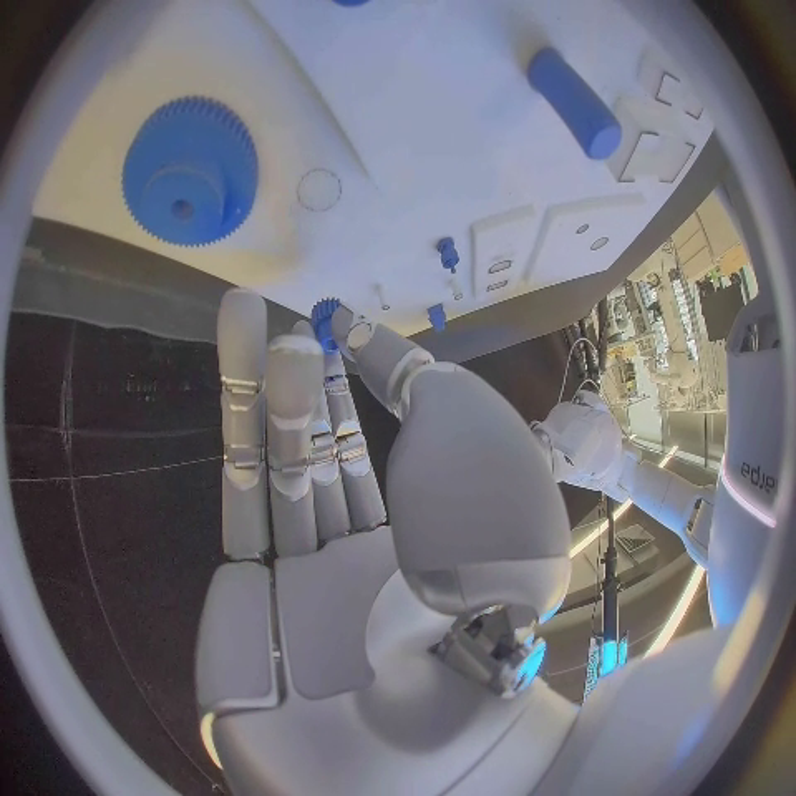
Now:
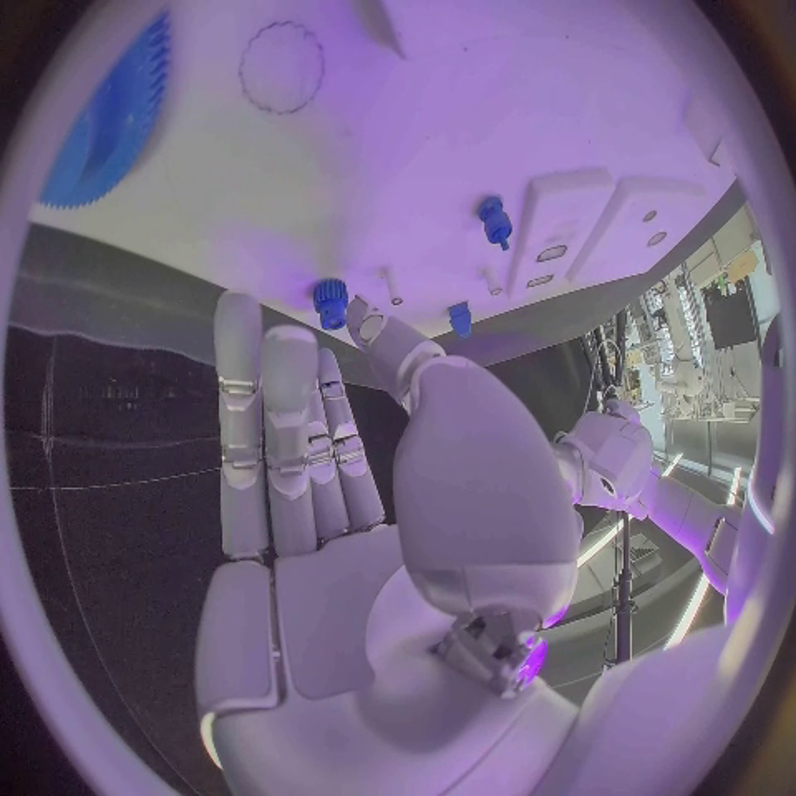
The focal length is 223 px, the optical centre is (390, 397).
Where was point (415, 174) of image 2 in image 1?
[392, 233]
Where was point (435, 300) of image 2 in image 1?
[415, 303]
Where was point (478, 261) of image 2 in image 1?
[443, 276]
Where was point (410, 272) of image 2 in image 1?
[394, 286]
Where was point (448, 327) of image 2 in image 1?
[427, 324]
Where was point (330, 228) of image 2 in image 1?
[341, 264]
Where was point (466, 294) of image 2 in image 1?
[440, 298]
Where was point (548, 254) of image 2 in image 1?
[496, 267]
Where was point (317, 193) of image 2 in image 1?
[335, 246]
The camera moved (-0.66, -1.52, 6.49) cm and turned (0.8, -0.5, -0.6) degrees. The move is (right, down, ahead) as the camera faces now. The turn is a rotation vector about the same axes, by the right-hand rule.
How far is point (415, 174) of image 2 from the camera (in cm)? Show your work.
Same point in image 1: (392, 233)
Lens distortion: too large to triangulate
Depth by eye ≈ 7.3 cm
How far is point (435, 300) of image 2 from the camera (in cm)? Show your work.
Same point in image 1: (415, 303)
Lens distortion: too large to triangulate
Depth by eye ≈ 18.2 cm
